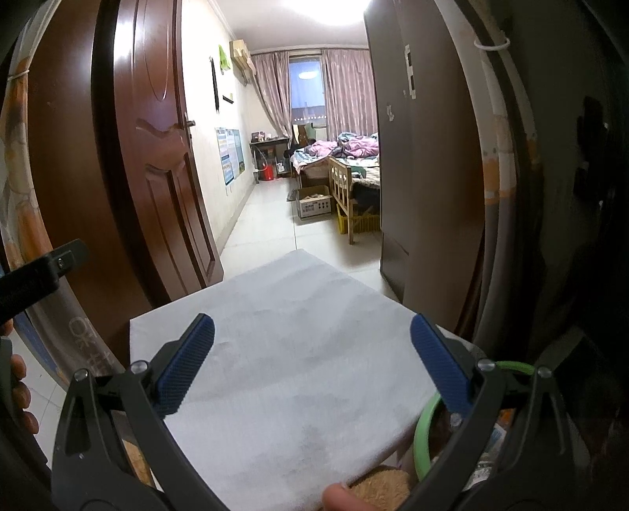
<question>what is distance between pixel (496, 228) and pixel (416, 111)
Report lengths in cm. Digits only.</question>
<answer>33.6</answer>
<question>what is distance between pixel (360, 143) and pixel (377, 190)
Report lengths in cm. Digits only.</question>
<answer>123.7</answer>
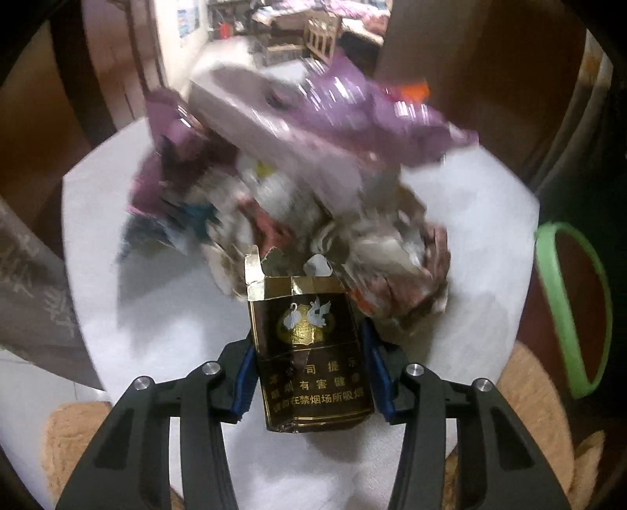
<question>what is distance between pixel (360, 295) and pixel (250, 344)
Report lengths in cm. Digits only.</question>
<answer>5.4</answer>
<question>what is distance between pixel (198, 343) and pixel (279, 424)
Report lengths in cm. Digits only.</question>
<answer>8.0</answer>
